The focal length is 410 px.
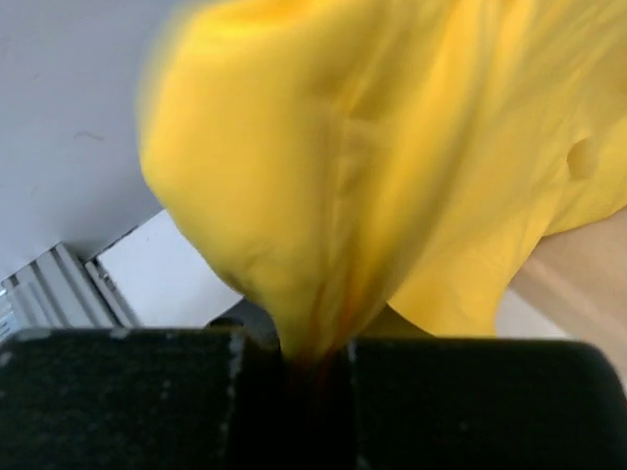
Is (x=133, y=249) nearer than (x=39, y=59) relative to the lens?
No

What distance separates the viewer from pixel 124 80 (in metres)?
0.486

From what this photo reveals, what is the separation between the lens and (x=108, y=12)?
0.434m

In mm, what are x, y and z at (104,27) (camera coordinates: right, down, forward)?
(-226, -224, 440)

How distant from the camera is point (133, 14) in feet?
1.477

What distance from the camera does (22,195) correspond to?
1.599 ft

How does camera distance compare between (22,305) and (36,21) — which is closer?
(36,21)

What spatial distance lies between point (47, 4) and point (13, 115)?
11.9 centimetres

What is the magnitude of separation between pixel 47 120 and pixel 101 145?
0.221 feet

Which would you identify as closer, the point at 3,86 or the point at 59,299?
the point at 3,86

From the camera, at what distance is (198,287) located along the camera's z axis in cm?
52.2

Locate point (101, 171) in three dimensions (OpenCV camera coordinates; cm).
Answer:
(-27.4, -8.4, 53.5)

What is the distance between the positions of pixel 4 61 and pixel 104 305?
0.290 meters

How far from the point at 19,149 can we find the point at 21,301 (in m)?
0.201

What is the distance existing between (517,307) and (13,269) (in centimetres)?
61.6

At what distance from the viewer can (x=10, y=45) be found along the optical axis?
1.301ft

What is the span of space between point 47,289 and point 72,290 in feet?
0.108

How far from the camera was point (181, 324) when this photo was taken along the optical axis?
1.638ft

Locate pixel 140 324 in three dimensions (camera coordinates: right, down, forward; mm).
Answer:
(-210, 107, 506)

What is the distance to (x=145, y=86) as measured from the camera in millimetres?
508

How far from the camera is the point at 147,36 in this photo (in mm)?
474
